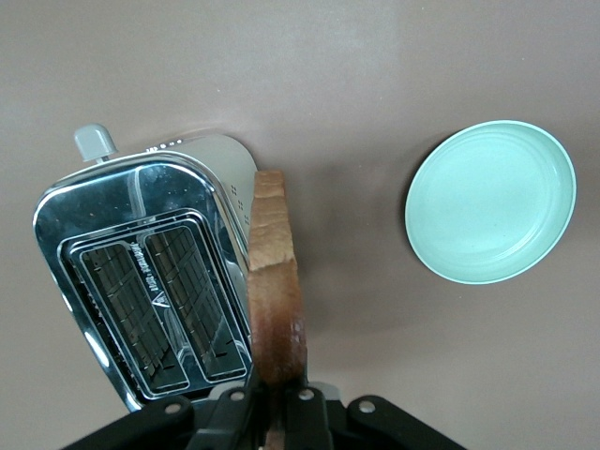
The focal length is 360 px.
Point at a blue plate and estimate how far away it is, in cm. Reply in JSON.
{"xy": [490, 201], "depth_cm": 44.0}
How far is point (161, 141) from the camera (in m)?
0.422
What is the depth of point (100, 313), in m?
0.291
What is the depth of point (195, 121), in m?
0.414
